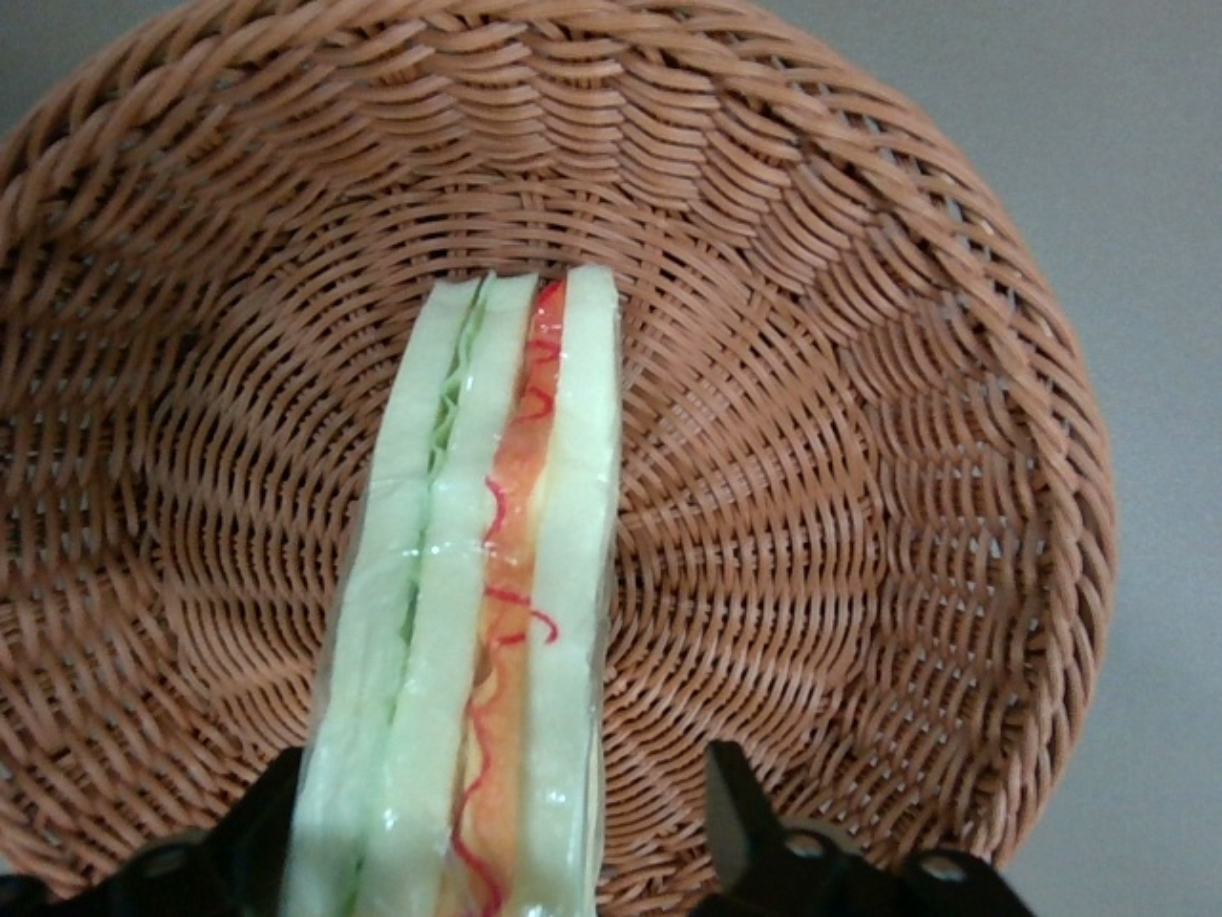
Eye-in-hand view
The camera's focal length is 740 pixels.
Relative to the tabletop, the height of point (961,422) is 35 mm.
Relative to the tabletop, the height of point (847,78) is 54 mm.
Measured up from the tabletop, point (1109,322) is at 0 mm.
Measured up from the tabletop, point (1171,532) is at 0 mm.
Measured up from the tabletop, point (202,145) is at 38 mm.
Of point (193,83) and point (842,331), point (842,331) is lower.
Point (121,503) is 17 mm above the tabletop.
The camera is 219 mm above the tabletop.
